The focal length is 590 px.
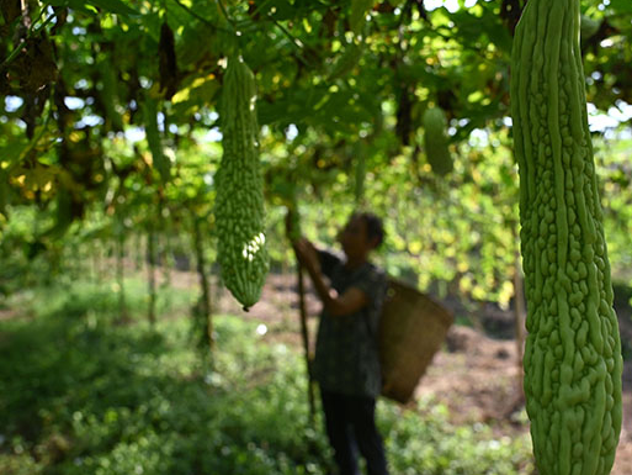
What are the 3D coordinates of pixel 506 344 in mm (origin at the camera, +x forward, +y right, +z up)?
(9268, 3050, -1711)

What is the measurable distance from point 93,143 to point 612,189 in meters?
5.54

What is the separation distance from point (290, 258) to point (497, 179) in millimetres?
3679

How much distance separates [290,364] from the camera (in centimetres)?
762

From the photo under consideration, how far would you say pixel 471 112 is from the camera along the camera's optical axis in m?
1.59

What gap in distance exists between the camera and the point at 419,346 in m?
3.85

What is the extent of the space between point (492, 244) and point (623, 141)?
2.31 m

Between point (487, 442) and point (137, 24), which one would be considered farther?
point (487, 442)

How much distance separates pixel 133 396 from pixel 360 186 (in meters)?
4.89

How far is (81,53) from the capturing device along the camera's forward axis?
2.11m

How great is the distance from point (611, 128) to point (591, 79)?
69 centimetres

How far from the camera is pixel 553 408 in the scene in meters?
0.67

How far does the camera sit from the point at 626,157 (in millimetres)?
5217

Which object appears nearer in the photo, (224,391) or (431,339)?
(431,339)

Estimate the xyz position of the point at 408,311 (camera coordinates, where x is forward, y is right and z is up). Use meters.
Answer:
(3.87, 0.61, -0.49)

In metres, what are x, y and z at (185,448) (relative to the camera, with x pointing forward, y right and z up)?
(4.72, -1.03, -1.67)

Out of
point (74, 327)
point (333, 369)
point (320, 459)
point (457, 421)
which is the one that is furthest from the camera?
point (74, 327)

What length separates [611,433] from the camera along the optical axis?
0.66m

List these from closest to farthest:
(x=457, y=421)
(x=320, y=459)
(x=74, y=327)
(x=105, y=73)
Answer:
1. (x=105, y=73)
2. (x=320, y=459)
3. (x=457, y=421)
4. (x=74, y=327)

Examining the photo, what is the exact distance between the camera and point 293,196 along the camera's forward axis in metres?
3.52

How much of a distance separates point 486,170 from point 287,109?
4.33m

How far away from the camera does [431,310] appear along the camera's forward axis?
3848 millimetres

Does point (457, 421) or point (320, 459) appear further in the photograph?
point (457, 421)
